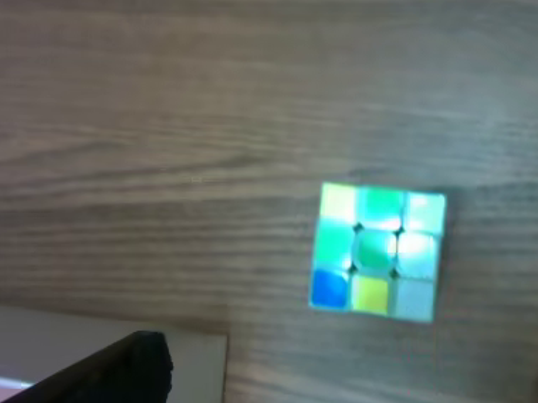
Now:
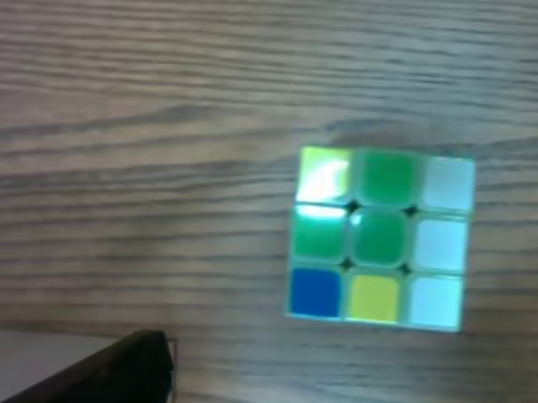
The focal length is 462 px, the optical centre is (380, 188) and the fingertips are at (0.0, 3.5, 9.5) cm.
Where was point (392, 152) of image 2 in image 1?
[389, 189]
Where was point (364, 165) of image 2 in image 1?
[366, 198]
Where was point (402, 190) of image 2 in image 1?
[393, 217]
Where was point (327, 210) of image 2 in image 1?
[339, 230]
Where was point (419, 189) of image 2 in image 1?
[406, 217]
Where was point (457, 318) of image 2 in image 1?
[430, 312]
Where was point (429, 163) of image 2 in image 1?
[413, 197]
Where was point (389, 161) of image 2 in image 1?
[384, 195]
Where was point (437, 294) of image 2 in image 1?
[416, 294]
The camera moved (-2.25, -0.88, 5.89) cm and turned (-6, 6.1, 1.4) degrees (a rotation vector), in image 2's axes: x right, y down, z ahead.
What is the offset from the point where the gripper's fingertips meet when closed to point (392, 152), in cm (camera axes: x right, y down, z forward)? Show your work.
In image 1: (389, 189)
Lens distortion: small
With the camera's turn undone = (389, 189) rotated by (6, -6.1, -1.4) degrees = (339, 141)
Disparity in x = 339 - 392 = -53 px
Pixels from centre = 339 - 380 = -41 px
Depth = (focal length · move right - pixels from centre · move ahead) / disparity = (462 · (-2.25) - (-41) · 5.89) / (-53) = (-1039.5 - (-241.49)) / (-53) = -798.01 / (-53) = 15.1 cm
Right of the camera = (x - centre x) · depth / focal length = (392 - 380) · 15.1 / 462 = 0.4 cm
Down from the camera = (y - centre y) · depth / focal length = (152 - 188) · 15.1 / 462 = -1.2 cm
Offset = (right, down, depth) - fingertips = (0.4, -1.2, 15.1) - (0.0, 3.5, 9.5) = (0.4, -4.7, 5.6) cm
Would the fingertips close on that exact spot? no
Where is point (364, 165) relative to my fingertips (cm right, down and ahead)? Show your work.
In image 1: (366, 198)
Lens distortion: small
With the camera's turn undone = (366, 198) rotated by (6, -6.1, -1.4) degrees = (316, 150)
Disparity in x = 316 - 364 = -48 px
Pixels from centre = 316 - 380 = -64 px
Depth = (focal length · move right - pixels from centre · move ahead) / disparity = (462 · (-2.25) - (-64) · 5.89) / (-48) = (-1039.5 - (-376.96)) / (-48) = -662.54 / (-48) = 13.8 cm
Right of the camera = (x - centre x) · depth / focal length = (364 - 380) · 13.8 / 462 = -0.5 cm
Down from the camera = (y - centre y) · depth / focal length = (165 - 188) · 13.8 / 462 = -0.7 cm
Offset = (right, down, depth) - fingertips = (-0.5, -0.7, 13.8) - (0.0, 3.5, 9.5) = (-0.5, -4.2, 4.3) cm
Would the fingertips close on that exact spot? no
